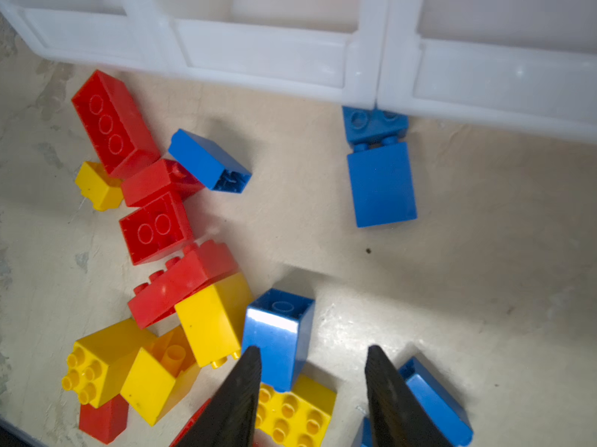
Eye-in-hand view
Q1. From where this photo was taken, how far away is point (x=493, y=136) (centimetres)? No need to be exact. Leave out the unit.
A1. 13

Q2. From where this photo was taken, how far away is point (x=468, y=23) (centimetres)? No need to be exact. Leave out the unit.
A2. 12

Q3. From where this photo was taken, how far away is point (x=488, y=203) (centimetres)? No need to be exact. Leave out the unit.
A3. 13

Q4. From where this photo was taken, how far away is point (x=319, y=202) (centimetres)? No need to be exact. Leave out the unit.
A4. 16

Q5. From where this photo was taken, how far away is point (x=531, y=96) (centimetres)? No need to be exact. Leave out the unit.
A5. 9

